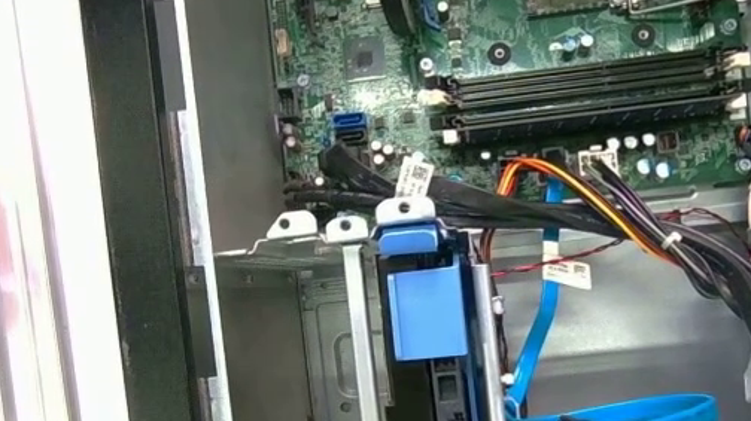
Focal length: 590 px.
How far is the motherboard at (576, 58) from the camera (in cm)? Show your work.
Real size ≈ 24.1 cm
Edges: (274, 58), (747, 58)
Size in pixels = 747 - 274 = 473 px
Depth = focal length × real size / size in pixels = 590 × 24.1 / 473 = 30.1 cm
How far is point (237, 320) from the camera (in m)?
0.23
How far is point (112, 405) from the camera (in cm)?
34.8
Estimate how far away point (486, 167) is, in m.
0.31
